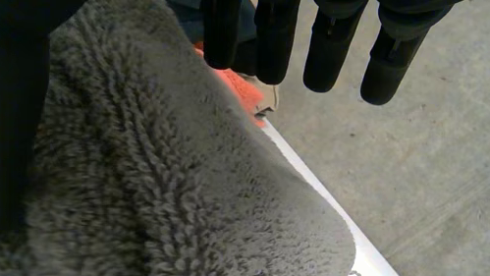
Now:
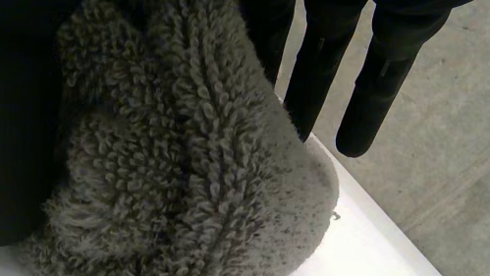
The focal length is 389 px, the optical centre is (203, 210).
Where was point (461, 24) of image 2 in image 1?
[439, 75]
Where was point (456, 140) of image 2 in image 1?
[433, 178]
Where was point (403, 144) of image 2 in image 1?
[386, 179]
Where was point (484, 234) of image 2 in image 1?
[456, 264]
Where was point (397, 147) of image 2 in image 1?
[381, 181]
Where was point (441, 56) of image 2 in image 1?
[421, 102]
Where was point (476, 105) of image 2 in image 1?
[451, 148]
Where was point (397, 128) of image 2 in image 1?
[381, 163]
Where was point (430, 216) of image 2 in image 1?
[409, 245]
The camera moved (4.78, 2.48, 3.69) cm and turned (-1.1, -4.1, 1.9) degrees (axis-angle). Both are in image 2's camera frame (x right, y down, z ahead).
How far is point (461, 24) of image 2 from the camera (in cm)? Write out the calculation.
In image 1: (439, 75)
Lens distortion: small
Corrected for the turn = (439, 75) rotated by (1.1, 4.1, -1.9) degrees = (476, 51)
Disparity in y = 51 - 24 = 27 px
Pixels from centre = 51 - 210 = -159 px
Depth = (focal length · move down - pixels from centre · move ahead) / disparity = (389 · 2.48 - (-159) · 3.69) / 27 = (964.72 - (-586.71)) / 27 = 1551.43 / 27 = 57.5 cm
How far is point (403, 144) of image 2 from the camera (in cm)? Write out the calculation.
In image 1: (386, 179)
Lens distortion: small
Corrected for the turn = (386, 179) rotated by (1.1, 4.1, -1.9) degrees = (420, 163)
Disparity in y = 163 - 144 = 19 px
Pixels from centre = 163 - 210 = -47 px
Depth = (focal length · move down - pixels from centre · move ahead) / disparity = (389 · 2.48 - (-47) · 3.69) / 19 = (964.72 - (-173.43)) / 19 = 1138.15 / 19 = 59.9 cm
